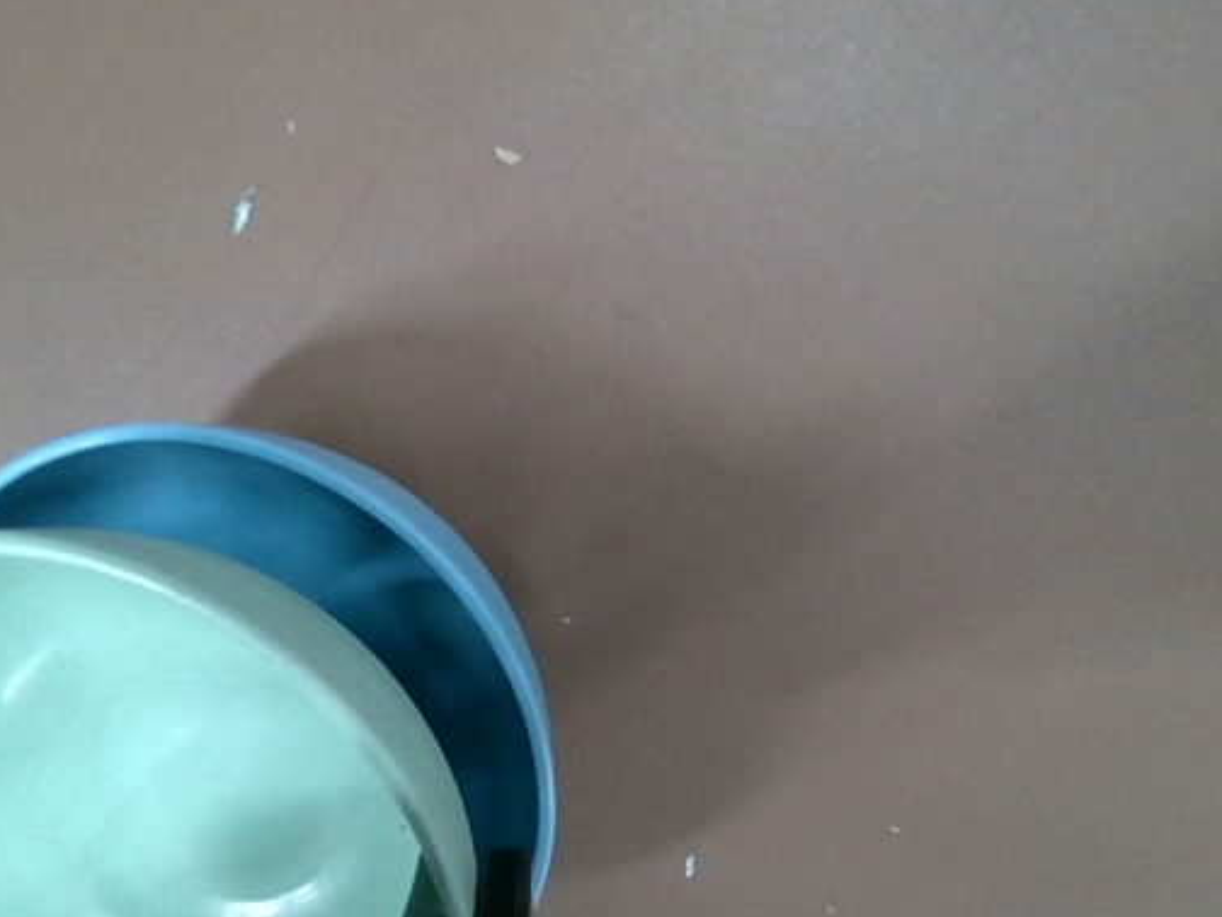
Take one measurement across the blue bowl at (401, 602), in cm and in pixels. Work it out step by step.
Real span ~ 11.1 cm
Edges: (64, 442), (549, 740)
Span in the image = sqrt((549 - 64)**2 + (740 - 442)**2) = 569 px
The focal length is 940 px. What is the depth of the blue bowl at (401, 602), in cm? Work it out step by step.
Depth = focal length * real span / span in the image = 940 * 11.1 / 569 = 18.3 cm
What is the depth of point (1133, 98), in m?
0.164
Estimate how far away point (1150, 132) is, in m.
0.165
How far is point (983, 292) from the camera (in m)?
0.177
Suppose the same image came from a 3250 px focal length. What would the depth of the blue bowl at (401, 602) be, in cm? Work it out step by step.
Depth = focal length * real span / span in the image = 3250 * 11.1 / 569 = 63.4 cm
